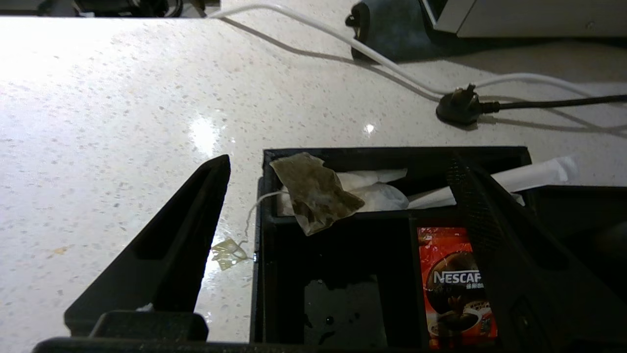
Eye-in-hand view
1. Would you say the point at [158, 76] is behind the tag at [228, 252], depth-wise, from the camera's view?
yes
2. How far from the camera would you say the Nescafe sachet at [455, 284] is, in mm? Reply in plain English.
Along the camera's viewing axis, the Nescafe sachet at [455, 284] is 199 mm out.
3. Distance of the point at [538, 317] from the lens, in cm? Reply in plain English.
The point at [538, 317] lies at roughly 6.9 cm from the camera.
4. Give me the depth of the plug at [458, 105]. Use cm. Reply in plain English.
Along the camera's viewing axis, the plug at [458, 105] is 30.2 cm out.
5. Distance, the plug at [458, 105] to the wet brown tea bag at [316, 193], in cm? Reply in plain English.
distance from the plug at [458, 105] to the wet brown tea bag at [316, 193] is roughly 21.2 cm
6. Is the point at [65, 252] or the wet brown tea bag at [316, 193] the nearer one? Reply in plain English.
The nearer to the camera, of the point at [65, 252] and the wet brown tea bag at [316, 193], is the wet brown tea bag at [316, 193].
